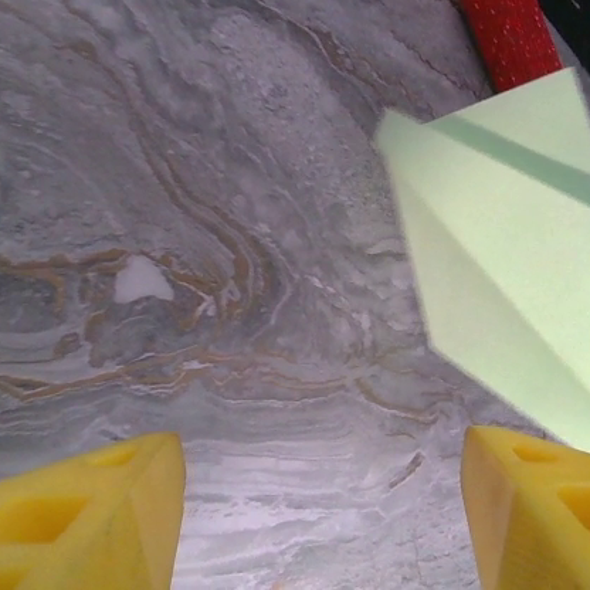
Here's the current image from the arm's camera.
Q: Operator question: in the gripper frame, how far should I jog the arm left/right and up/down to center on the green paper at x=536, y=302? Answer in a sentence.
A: It's 3.4 in right and 1.7 in down.
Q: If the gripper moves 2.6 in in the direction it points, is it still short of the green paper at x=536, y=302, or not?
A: yes
